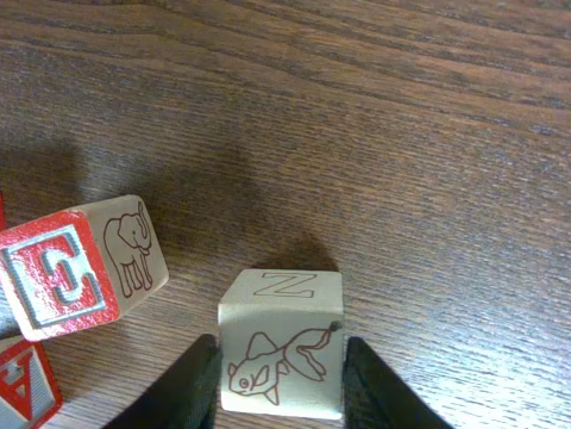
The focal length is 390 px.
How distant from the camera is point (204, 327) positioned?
0.127m

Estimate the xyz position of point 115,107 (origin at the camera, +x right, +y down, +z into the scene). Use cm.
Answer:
(-5.3, -3.3, 11.9)

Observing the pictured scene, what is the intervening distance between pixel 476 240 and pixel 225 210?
7.5 cm

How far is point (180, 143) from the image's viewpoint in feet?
0.387

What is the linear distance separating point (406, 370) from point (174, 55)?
11.9 cm

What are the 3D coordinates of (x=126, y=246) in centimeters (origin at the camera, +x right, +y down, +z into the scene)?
(-4.3, 0.9, 10.4)

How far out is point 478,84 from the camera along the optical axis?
0.348ft

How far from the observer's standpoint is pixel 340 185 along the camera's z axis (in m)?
0.115

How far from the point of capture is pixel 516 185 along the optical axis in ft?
0.358

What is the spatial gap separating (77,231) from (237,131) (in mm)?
52

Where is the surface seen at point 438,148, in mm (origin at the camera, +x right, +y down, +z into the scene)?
(43, -19, 110)

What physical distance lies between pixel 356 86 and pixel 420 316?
0.071 metres

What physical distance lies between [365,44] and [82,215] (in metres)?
0.087

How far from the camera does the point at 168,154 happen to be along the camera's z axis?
0.119 meters

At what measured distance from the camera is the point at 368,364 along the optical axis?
0.077m

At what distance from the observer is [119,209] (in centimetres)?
10.6

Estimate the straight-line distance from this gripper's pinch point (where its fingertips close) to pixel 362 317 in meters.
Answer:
0.036

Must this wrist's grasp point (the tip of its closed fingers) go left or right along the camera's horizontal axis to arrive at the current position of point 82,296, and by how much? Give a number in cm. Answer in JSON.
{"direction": "left", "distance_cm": 4.9}

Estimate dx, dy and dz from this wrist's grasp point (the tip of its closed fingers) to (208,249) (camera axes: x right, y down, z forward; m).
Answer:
(-0.022, -0.023, 0.027)

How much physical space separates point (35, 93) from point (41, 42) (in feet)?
0.052

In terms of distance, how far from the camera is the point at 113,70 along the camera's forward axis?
11.7cm

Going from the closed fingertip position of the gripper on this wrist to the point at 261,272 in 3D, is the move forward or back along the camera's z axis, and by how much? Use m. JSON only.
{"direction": "forward", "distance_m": 0.022}
